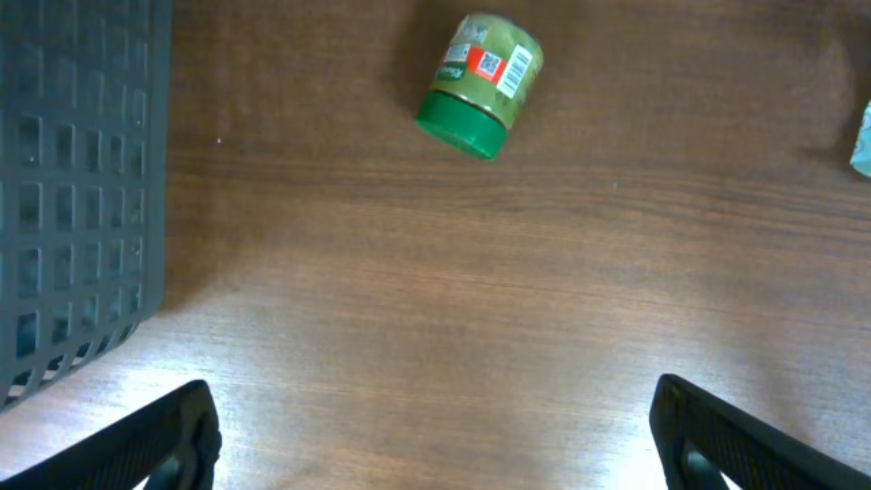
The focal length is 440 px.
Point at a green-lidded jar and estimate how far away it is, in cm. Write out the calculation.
Location: (479, 83)
Edge pixels: (440, 64), (522, 104)
Size in pixels = √((522 − 440)² + (104 − 64)²) = 91 px
True size ≈ 6.4 cm
Depth = focal length × true size ÷ size in pixels = 440 × 6.4 ÷ 91 = 30.9 cm
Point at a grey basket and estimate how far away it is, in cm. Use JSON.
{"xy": [68, 204], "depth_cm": 26.6}
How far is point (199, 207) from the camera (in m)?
0.385
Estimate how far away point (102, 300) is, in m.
0.303
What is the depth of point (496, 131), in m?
0.304
